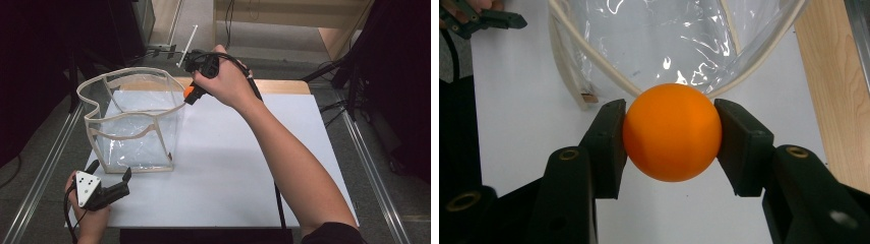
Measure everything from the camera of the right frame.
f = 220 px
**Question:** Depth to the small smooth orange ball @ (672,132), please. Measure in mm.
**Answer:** 87 mm

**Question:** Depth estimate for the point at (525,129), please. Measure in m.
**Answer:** 0.324 m

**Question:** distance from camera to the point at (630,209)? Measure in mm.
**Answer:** 311 mm

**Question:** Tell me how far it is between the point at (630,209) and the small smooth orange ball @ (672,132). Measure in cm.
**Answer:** 25.6 cm

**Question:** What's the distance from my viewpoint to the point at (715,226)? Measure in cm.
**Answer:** 30.6 cm

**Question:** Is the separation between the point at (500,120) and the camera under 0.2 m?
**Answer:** No

